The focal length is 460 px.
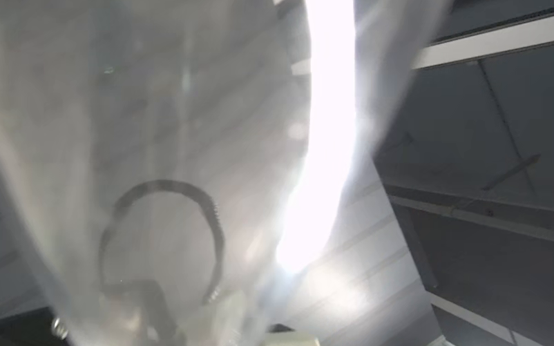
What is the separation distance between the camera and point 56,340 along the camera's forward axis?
0.140 m

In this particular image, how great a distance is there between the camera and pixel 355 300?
82.8 centimetres

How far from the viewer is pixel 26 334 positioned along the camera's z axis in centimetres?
13.9

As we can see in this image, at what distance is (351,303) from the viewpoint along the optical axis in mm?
825
